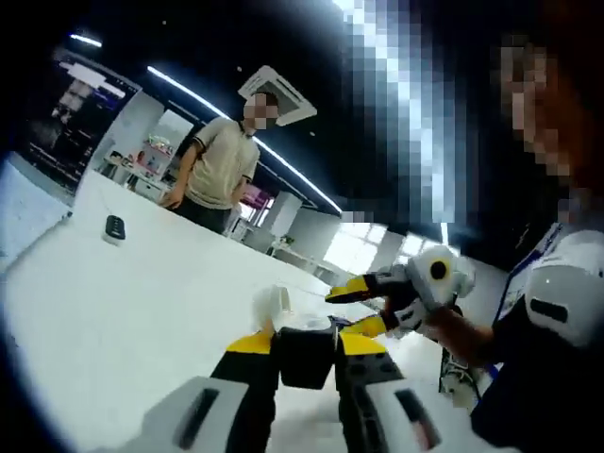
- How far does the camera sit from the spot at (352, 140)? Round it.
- 260 centimeters
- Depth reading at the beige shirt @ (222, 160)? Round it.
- 100 centimeters
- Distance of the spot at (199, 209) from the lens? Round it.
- 106 centimeters
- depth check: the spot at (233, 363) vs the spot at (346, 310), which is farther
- The spot at (346, 310)
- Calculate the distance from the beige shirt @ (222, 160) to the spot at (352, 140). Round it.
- 221 centimeters
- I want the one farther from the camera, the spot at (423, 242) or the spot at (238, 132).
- The spot at (423, 242)
